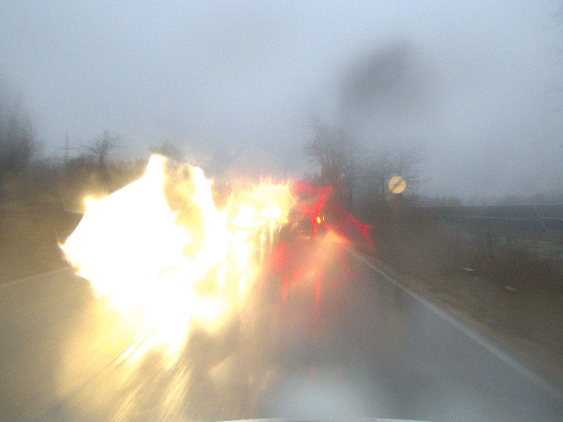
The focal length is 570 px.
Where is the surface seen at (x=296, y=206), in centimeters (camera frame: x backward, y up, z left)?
(-1934, 15, -52)

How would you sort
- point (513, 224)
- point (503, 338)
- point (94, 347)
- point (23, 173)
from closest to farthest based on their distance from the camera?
point (94, 347), point (503, 338), point (513, 224), point (23, 173)

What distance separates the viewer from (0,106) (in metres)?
22.4

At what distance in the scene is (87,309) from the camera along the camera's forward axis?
858 centimetres

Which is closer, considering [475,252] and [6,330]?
[6,330]

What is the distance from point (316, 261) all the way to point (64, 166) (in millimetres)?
16430

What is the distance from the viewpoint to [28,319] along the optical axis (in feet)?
25.9

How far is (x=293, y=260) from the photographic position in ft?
63.1

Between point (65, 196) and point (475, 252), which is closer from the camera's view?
point (475, 252)

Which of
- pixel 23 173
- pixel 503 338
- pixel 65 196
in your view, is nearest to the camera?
pixel 503 338

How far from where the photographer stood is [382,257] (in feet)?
61.2

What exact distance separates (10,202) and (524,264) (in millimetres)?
16970

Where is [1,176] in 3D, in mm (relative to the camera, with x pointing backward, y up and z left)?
(-20190, 1162, 9753)

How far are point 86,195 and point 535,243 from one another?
2088cm

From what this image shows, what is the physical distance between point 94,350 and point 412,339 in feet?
46.9

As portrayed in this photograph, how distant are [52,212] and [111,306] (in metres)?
17.2

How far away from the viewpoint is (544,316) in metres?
8.32

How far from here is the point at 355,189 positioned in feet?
62.9

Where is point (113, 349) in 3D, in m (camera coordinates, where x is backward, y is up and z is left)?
(-6.28, -1.44, 1.83)

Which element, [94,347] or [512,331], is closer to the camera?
[94,347]

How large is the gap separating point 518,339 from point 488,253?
1191cm

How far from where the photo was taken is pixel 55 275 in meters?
13.1

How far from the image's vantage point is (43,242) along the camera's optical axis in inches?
845
